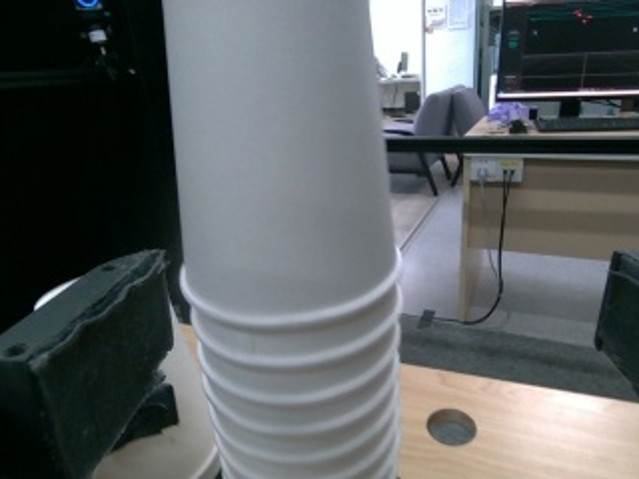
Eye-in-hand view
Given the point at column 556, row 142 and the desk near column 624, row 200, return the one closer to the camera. The point at column 556, row 142.
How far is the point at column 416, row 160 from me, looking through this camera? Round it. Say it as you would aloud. Three hundred thirty centimetres.
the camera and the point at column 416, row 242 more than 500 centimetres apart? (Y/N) N.
